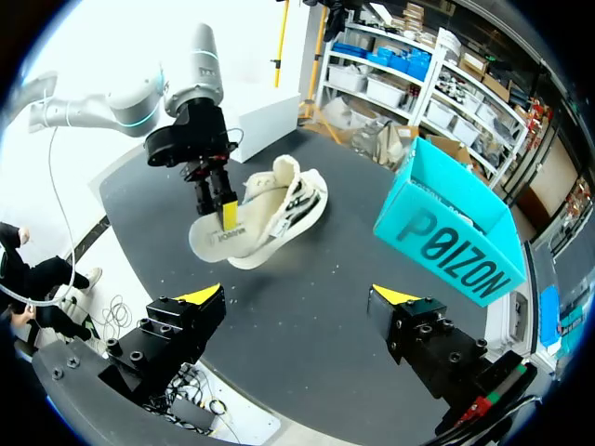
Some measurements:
Between the spot at (345, 138) and the spot at (324, 347), the one that comes first in depth is the spot at (324, 347).
Measured point to point, the spot at (238, 322) and the spot at (288, 318) are 8.0 centimetres apart.
Of the spot at (288, 318) and the spot at (431, 279), the camera is closer to the spot at (288, 318).
Between the spot at (328, 215) and the spot at (248, 162), the object deeper in the scene is the spot at (248, 162).
The spot at (238, 322) has a depth from the camera of 26.5 centimetres.
